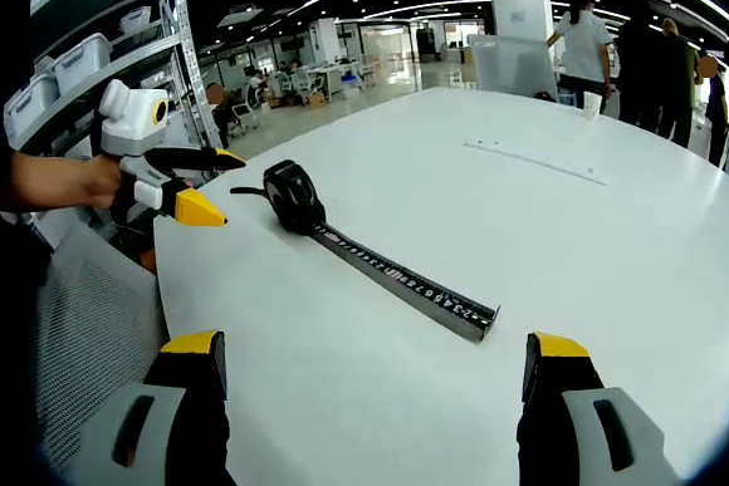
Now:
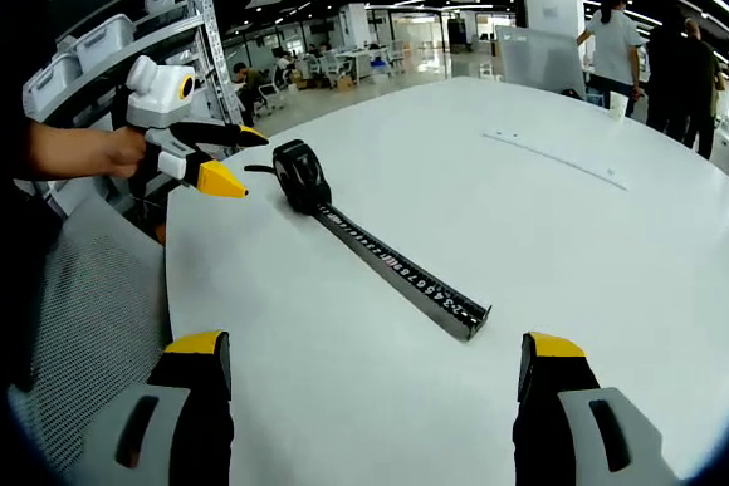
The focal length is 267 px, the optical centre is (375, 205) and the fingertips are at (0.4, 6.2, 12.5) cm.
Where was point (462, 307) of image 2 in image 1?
[471, 311]
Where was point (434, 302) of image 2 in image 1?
[444, 308]
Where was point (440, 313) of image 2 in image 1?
[450, 318]
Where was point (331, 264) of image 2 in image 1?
[329, 281]
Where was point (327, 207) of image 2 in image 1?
[323, 226]
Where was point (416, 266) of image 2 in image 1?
[422, 277]
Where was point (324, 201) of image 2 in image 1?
[319, 220]
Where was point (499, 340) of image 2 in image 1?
[505, 341]
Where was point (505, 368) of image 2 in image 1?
[510, 369]
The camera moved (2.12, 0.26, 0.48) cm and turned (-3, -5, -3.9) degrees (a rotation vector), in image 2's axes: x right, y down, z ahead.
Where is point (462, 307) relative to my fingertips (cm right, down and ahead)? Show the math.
Match in image 1: (471, 311)
Lens distortion: significant, but it mostly cancels in the depth
With the camera's turn undone = (471, 311) rotated by (3, 5, 3.9) degrees = (489, 306)
Disparity in x = 489 - 462 = 27 px
Pixels from centre = 489 - 375 = 114 px
Depth = (focal length × move right - pixels from centre × move ahead) / disparity = (267 × 2.12 - 114 × 0.48) / 27 = (566.04 - 54.72) / 27 = 511.32 / 27 = 18.9 cm
Right of the camera ≈ 6.7 cm
Down from the camera ≈ 8.0 cm
From the fingertips = (right, down, depth) - fingertips = (6.7, 8.0, 18.9) - (0.4, 6.2, 12.5) = (6.3, 1.8, 6.4) cm
Between the fingers? no
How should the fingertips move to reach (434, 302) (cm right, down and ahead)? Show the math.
Match in image 1: (444, 308)
Lens distortion: small
With the camera's turn undone = (444, 308) rotated by (3, 5, 3.9) degrees = (461, 300)
Disparity in x = 461 - 434 = 27 px
Pixels from centre = 461 - 375 = 86 px
Depth = (focal length × move right - pixels from centre × move ahead) / disparity = (267 × 2.12 - 86 × 0.48) / 27 = (566.04 - 41.28) / 27 = 524.76 / 27 = 19.4 cm
Right of the camera ≈ 4.5 cm
Down from the camera ≈ 7.5 cm
From the fingertips = (right, down, depth) - fingertips = (4.5, 7.5, 19.4) - (0.4, 6.2, 12.5) = (4.1, 1.3, 6.9) cm
Between the fingers? no
